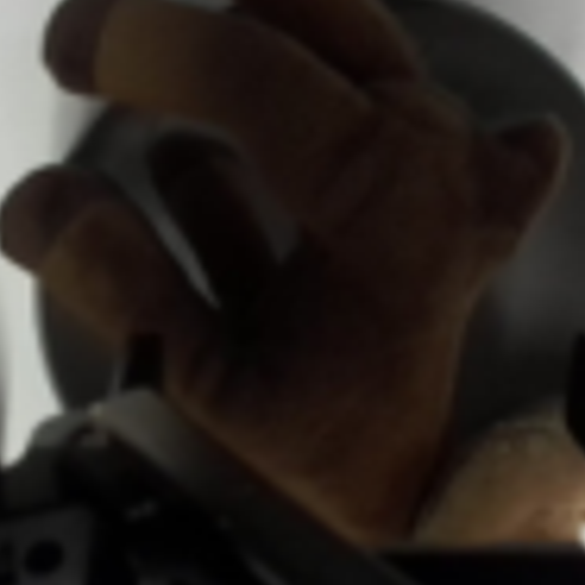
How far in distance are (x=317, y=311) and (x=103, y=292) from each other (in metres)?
0.044

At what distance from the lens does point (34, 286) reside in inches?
9.67

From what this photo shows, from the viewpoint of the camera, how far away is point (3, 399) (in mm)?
276

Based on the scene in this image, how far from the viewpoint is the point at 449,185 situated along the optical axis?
0.490ft

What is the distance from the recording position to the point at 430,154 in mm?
147

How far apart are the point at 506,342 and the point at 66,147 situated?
163 mm

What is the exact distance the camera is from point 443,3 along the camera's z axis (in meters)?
0.218

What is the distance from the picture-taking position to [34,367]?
0.902ft

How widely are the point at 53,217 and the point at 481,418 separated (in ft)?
0.546

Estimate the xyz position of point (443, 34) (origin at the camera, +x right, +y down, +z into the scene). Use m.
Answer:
(0.044, -0.076, 0.224)

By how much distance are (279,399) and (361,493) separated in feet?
0.093

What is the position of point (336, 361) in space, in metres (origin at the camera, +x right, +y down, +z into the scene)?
(0.009, 0.014, 0.157)

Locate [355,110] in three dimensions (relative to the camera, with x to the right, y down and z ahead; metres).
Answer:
(0.012, -0.034, 0.143)

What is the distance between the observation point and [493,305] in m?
0.259

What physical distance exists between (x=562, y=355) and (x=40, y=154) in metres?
0.186

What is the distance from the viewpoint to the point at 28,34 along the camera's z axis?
24.8 centimetres

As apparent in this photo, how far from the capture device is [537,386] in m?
0.257

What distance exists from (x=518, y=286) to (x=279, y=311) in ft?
0.403
